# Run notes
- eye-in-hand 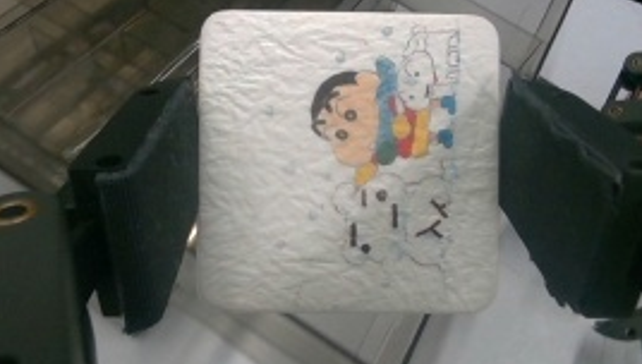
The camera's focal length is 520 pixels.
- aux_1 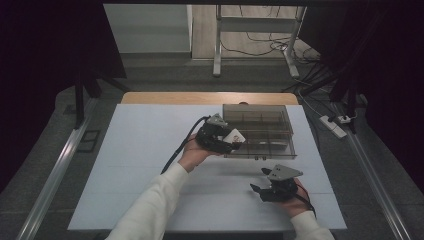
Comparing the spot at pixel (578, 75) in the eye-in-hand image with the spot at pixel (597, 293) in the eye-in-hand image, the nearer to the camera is the spot at pixel (597, 293) in the eye-in-hand image.
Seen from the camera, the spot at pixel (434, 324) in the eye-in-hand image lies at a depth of 221 mm.
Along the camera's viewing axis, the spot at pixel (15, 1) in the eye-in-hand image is 226 mm out.
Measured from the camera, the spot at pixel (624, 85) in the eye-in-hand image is 216 mm away.
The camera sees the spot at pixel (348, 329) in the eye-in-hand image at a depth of 213 mm.
